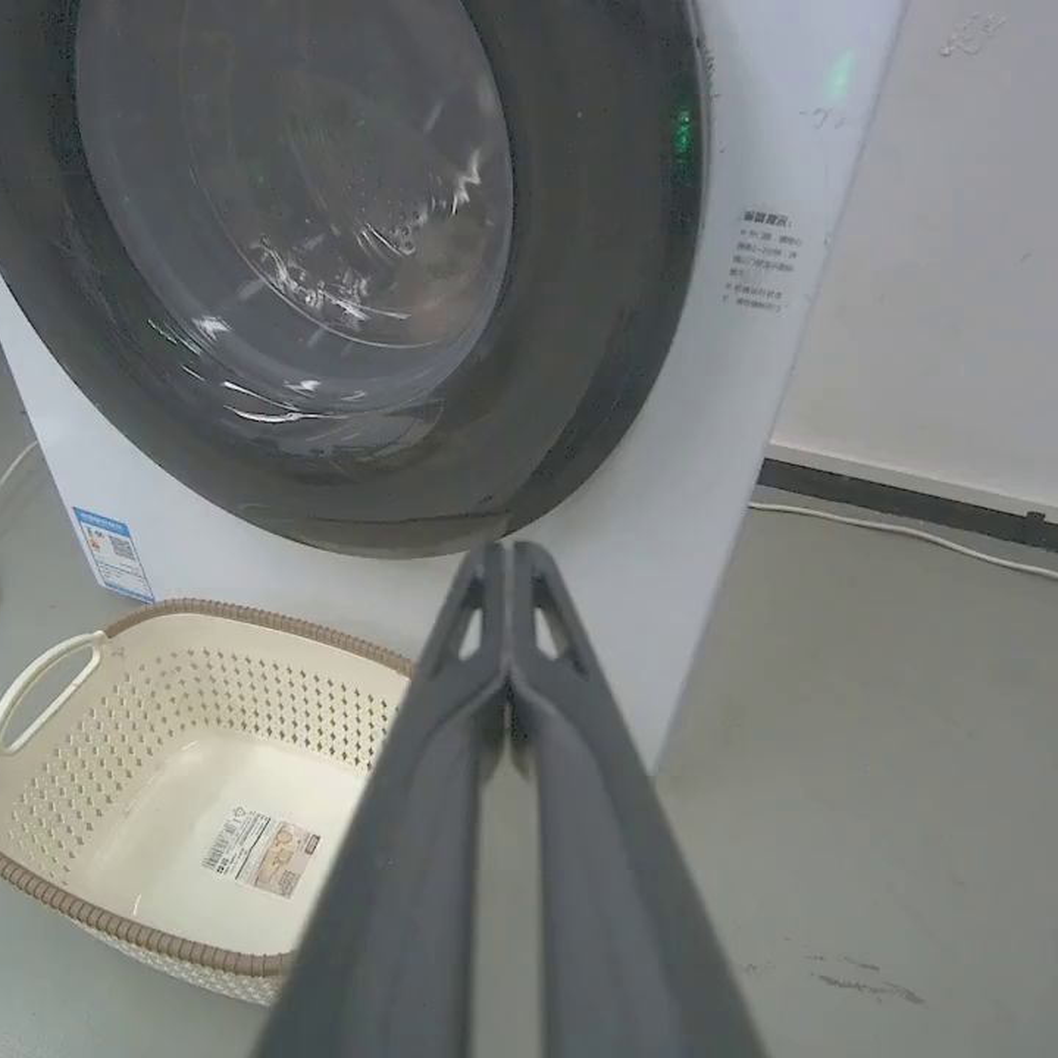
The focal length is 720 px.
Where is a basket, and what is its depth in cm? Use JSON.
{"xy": [157, 810], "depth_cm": 60.3}
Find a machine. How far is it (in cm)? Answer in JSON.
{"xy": [398, 244], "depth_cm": 45.8}
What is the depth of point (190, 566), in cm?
67.9
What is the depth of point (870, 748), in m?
0.68
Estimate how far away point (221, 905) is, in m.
0.55
